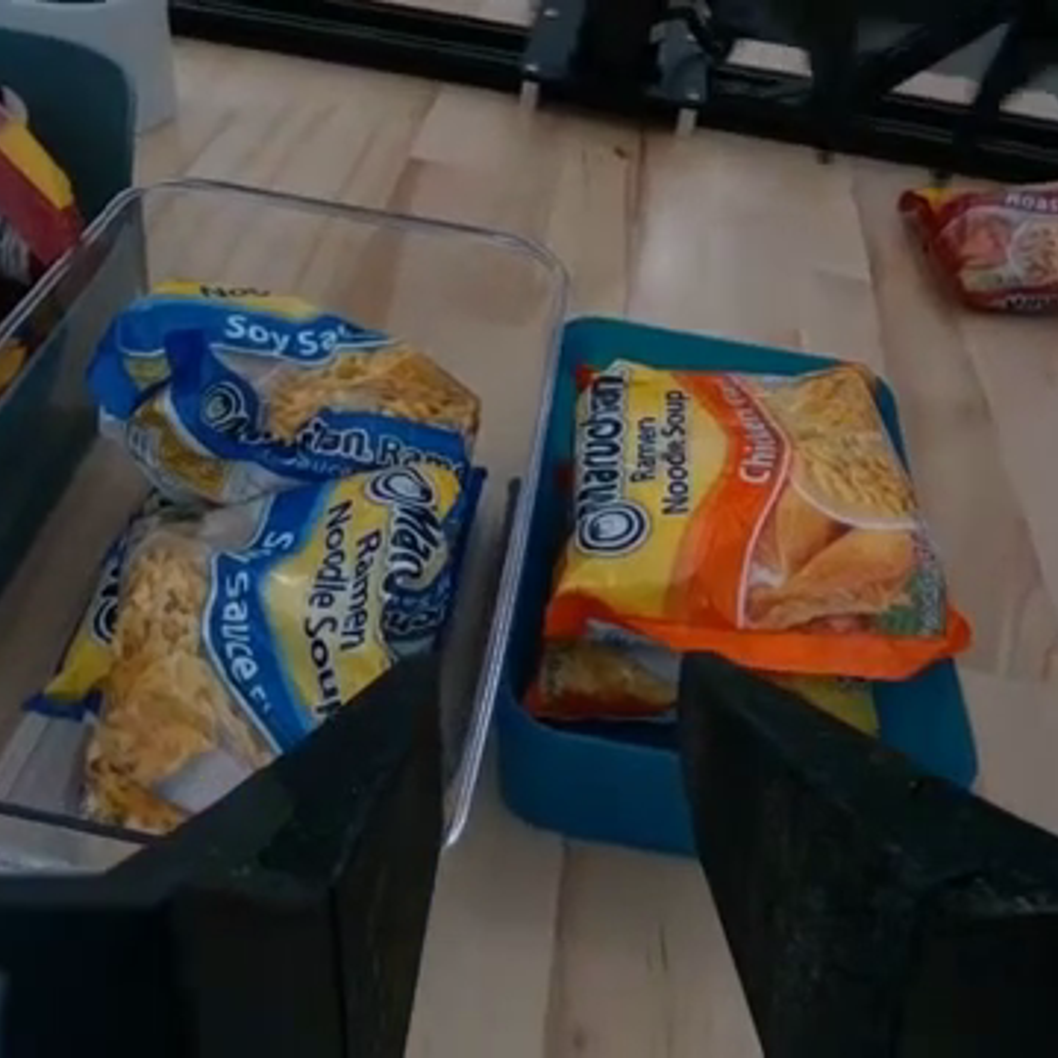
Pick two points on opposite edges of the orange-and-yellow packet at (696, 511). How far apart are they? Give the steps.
Physical span ≈ 10.3 cm
Edges: (573, 504), (922, 525)
Span in pixels = √((922 − 573)² + (525 − 504)²) = 350 px
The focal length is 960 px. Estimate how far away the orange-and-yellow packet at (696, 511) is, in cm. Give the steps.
Distance = focal length × physical span / span in pixels = 960 × 10.3 / 350 = 28.3 cm
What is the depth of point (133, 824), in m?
0.214
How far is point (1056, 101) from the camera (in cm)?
74.2
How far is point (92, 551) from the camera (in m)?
0.349
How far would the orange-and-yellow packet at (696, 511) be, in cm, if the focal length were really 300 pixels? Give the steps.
Distance = focal length × physical span / span in pixels = 300 × 10.3 / 350 = 8.8 cm
